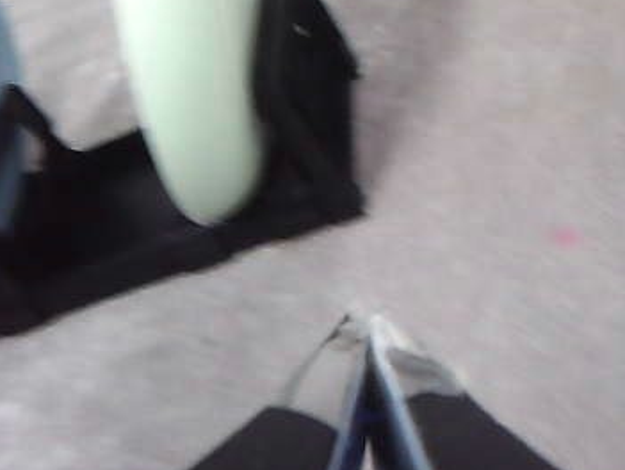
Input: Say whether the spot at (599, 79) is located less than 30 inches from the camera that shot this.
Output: yes
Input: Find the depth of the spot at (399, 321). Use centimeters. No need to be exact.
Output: 31 centimeters
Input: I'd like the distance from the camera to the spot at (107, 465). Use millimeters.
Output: 339 millimeters
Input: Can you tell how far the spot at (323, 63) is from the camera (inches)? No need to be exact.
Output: 15 inches
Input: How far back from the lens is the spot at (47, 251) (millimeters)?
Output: 433 millimeters
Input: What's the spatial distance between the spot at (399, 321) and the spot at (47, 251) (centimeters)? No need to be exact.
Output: 21 centimeters
